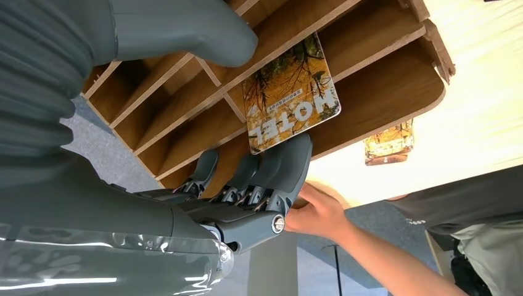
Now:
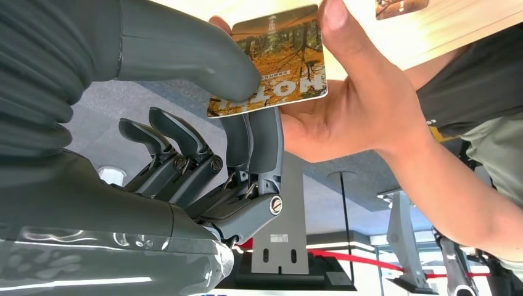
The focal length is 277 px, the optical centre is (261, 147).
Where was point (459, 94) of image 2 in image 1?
[445, 200]
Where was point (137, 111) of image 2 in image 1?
[138, 175]
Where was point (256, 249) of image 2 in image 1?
out of view
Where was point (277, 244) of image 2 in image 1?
out of view
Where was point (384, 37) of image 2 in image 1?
[375, 175]
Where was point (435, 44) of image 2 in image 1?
[418, 182]
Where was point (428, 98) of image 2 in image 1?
[417, 202]
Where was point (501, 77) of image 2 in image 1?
[481, 189]
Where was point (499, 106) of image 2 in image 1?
[483, 213]
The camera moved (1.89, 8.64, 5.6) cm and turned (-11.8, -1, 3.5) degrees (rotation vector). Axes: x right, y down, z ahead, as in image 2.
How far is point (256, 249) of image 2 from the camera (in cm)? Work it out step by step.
Same point in image 1: out of view, so can't triangulate
Depth by eye ≈ 94.4 cm
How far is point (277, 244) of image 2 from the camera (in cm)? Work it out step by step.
Same point in image 1: out of view, so can't triangulate
Depth by eye ≈ 94.2 cm
